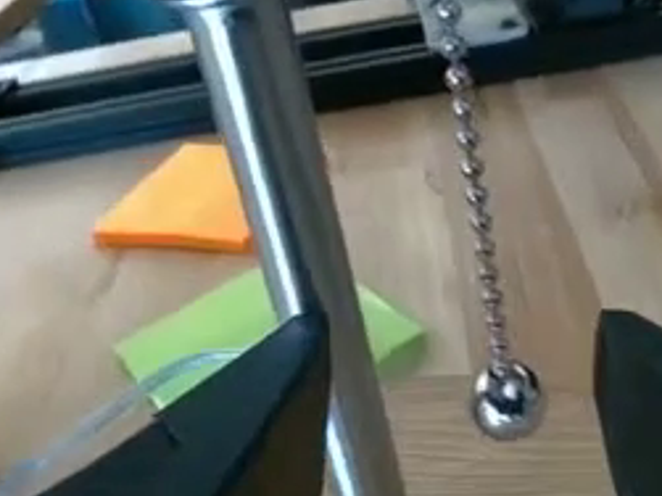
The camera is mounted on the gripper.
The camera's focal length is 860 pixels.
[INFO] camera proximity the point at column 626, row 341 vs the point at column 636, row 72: point at column 626, row 341
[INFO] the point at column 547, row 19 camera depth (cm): 41.2
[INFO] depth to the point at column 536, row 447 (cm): 22.6
